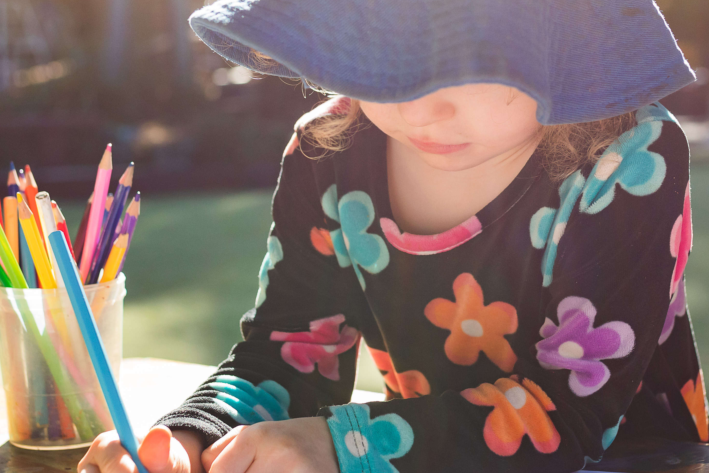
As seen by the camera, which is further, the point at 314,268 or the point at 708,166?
the point at 708,166

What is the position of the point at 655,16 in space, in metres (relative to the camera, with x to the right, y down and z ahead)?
(0.27, -0.20, 1.00)

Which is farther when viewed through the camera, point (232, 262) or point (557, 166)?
point (232, 262)

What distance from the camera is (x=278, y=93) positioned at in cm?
928

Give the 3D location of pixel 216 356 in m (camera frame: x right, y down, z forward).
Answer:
(-0.45, 0.39, 3.76)

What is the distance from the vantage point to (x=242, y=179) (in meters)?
7.57

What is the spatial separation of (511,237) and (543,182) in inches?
2.5

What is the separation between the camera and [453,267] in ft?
3.84

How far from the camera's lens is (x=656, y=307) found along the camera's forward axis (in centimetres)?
103

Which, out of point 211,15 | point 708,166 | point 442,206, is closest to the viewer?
point 211,15

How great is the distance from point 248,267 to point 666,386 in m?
3.93

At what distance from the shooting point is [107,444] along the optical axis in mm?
873

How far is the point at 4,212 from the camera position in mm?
1045

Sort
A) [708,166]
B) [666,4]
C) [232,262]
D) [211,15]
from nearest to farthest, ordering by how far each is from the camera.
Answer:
[211,15] → [232,262] → [708,166] → [666,4]

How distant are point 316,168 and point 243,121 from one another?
23.1 feet

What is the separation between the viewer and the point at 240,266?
16.7ft

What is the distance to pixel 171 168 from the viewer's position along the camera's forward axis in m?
7.53

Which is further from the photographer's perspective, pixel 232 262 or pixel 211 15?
pixel 232 262

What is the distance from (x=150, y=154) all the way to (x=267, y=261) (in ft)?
21.5

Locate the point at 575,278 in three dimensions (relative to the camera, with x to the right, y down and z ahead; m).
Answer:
(0.20, 0.04, 1.05)

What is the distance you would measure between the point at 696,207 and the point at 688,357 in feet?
20.0

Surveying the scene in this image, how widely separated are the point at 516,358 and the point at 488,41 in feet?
1.32

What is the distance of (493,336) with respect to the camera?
1170 millimetres
